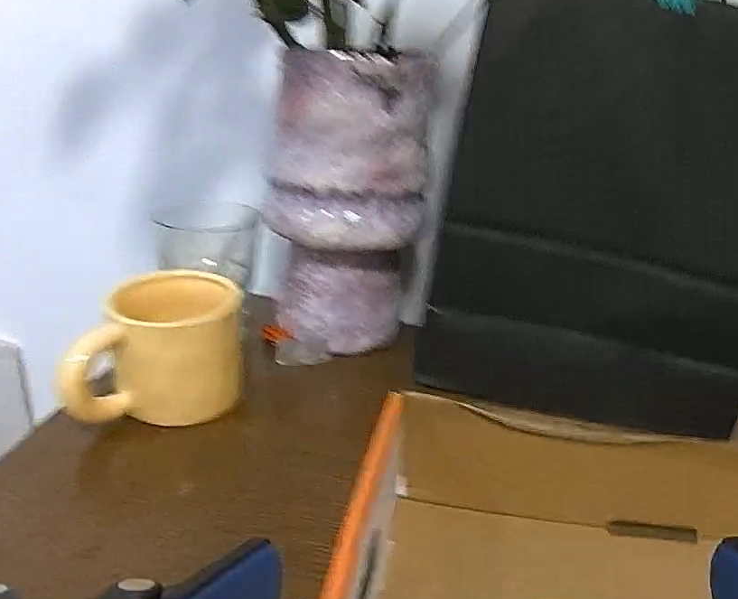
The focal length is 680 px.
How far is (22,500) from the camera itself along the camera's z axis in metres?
0.364

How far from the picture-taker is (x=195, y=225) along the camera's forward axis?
1.680ft

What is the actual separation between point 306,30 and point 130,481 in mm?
340

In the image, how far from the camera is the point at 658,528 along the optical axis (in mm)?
361

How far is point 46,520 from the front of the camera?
1.152 feet

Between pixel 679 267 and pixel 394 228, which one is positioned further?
pixel 394 228

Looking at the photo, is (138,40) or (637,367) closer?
(637,367)

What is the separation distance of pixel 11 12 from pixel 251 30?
0.351 m

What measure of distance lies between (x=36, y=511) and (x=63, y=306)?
49.0 cm

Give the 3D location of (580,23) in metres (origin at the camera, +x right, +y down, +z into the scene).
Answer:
(0.135, -0.192, 0.417)

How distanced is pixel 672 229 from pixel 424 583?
290 millimetres

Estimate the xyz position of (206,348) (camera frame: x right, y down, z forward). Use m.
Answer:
(-0.108, 0.030, 0.437)

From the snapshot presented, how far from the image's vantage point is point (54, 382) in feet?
2.782

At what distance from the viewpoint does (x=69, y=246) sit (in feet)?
2.497

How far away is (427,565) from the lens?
1.114 feet

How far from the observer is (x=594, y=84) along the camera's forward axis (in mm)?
426

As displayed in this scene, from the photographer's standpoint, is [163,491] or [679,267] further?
[679,267]

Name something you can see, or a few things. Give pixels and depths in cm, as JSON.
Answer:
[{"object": "cardboard box", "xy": [645, 496], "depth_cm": 35.7}]
